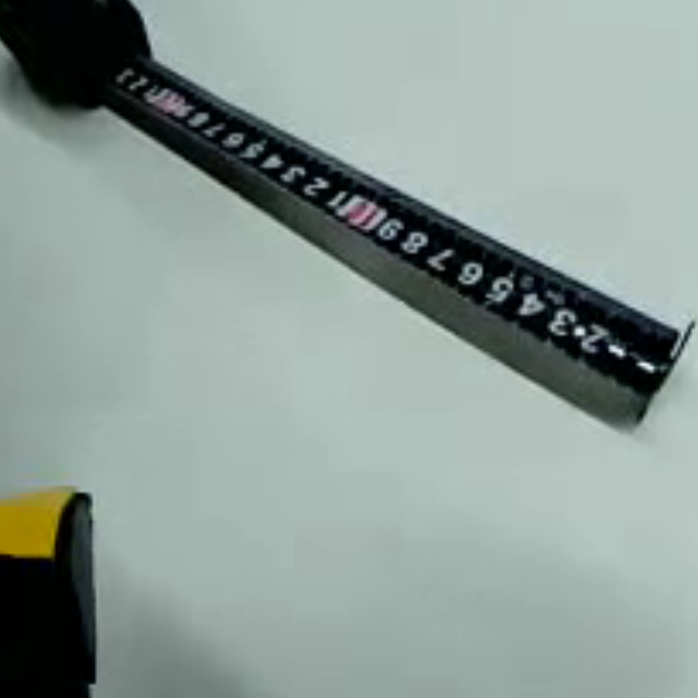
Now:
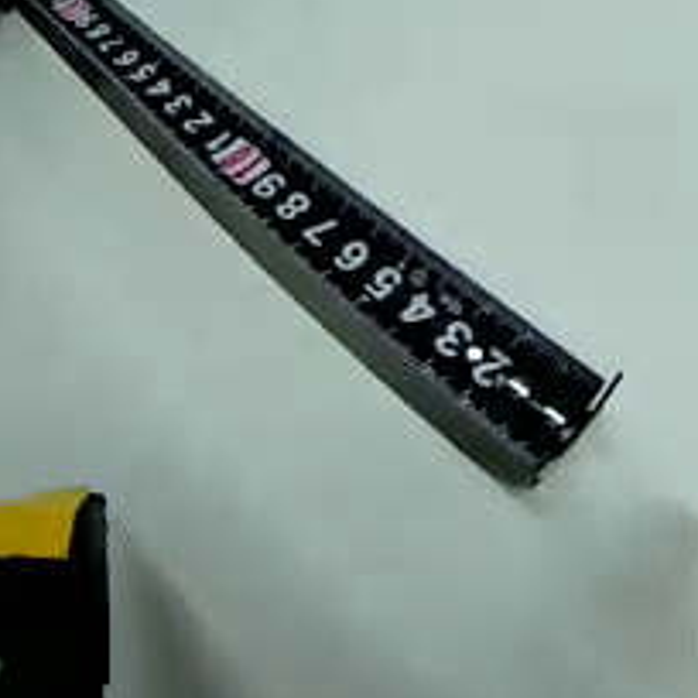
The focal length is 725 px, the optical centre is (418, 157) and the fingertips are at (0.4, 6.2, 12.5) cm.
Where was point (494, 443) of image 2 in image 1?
[606, 392]
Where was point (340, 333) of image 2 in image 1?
[471, 336]
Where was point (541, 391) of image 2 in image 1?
[634, 349]
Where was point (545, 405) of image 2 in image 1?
[638, 359]
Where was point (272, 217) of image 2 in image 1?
[400, 253]
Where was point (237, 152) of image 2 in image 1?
[356, 207]
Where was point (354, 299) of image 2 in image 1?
[482, 305]
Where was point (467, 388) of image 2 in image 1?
[580, 355]
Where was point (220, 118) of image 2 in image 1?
[334, 181]
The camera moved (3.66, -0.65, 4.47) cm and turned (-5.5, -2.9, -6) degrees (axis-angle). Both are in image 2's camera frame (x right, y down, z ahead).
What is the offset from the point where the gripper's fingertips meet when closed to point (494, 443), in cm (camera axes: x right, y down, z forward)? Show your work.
In image 1: (606, 392)
Lens distortion: significant, but it mostly cancels in the depth
Without the rotation = (606, 392) rotated by (5.5, 2.9, 6) degrees = (618, 340)
Disparity in x = 618 - 494 = 124 px
Pixels from centre = 618 - 418 = 200 px
Depth = (focal length × move right - pixels from centre × move ahead) / disparity = (725 × 3.66 - 200 × 4.47) / 124 = (2653.5 - 894) / 124 = 1759.5 / 124 = 14.2 cm
Right of the camera ≈ 1.6 cm
Down from the camera ≈ 5.9 cm
Offset = (right, down, depth) - fingertips = (1.6, 5.9, 14.2) - (0.4, 6.2, 12.5) = (1.2, -0.3, 1.7) cm
Between the fingers? no
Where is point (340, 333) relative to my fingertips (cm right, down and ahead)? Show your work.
In image 1: (471, 336)
Lens distortion: small
Without the rotation = (471, 336) rotated by (5.5, 2.9, 6) degrees = (491, 271)
Disparity in x = 491 - 340 = 151 px
Pixels from centre = 491 - 418 = 73 px
Depth = (focal length × move right - pixels from centre × move ahead) / disparity = (725 × 3.66 - 73 × 4.47) / 151 = (2653.5 - 326.31) / 151 = 2327.19 / 151 = 15.4 cm
Right of the camera = (x - centre x) × depth / focal length = (340 - 418) × 15.4 / 725 = -1.7 cm
Down from the camera = (y - centre y) × depth / focal length = (333 - 157) × 15.4 / 725 = 3.7 cm
Offset = (right, down, depth) - fingertips = (-1.7, 3.7, 15.4) - (0.4, 6.2, 12.5) = (-2.1, -2.5, 2.9) cm
Between the fingers? no
